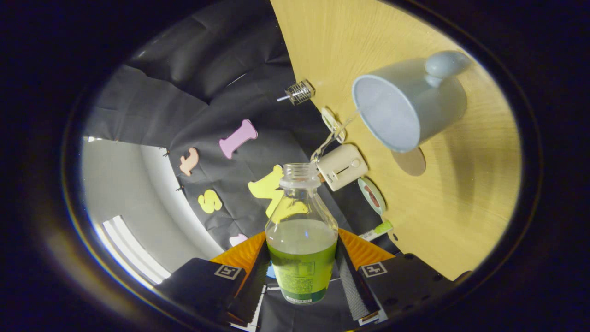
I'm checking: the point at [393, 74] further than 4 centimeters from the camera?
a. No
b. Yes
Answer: b. Yes
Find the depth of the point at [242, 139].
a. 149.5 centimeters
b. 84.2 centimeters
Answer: b. 84.2 centimeters
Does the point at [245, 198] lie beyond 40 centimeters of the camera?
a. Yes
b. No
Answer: a. Yes
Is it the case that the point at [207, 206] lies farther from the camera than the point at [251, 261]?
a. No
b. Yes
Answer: b. Yes
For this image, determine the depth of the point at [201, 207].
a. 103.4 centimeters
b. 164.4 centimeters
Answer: a. 103.4 centimeters
